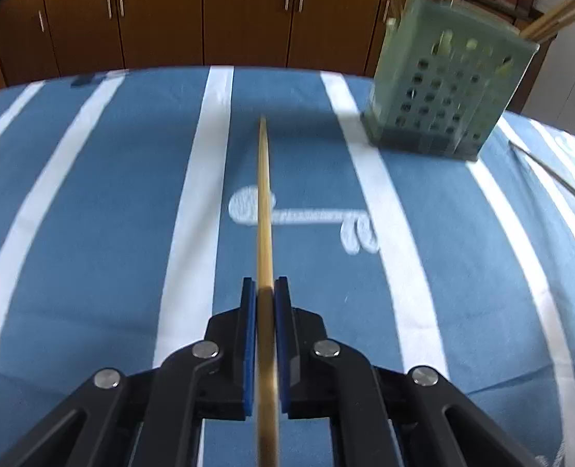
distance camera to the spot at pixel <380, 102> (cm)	24.7
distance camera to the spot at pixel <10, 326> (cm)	12.6
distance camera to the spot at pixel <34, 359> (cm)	12.0
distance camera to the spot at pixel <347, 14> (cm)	108.0
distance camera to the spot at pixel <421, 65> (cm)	20.0
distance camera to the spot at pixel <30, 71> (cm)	102.0
